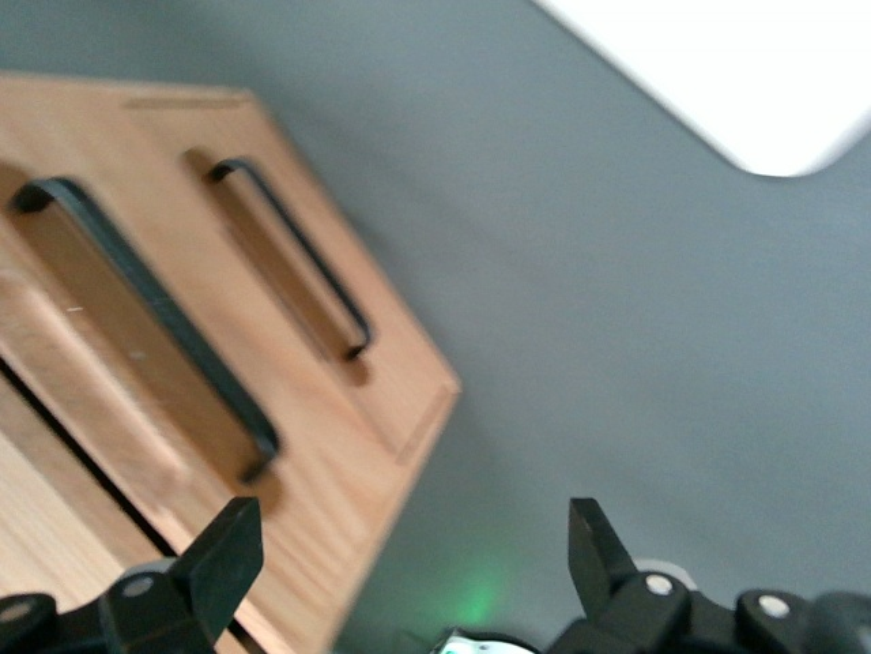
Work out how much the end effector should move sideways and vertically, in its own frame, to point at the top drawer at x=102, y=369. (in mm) Left by 141 mm, up by 25 mm.
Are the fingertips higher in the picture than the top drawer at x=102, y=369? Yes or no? No.
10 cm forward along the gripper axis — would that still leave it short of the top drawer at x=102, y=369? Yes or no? No.
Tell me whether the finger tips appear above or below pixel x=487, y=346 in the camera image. Below.
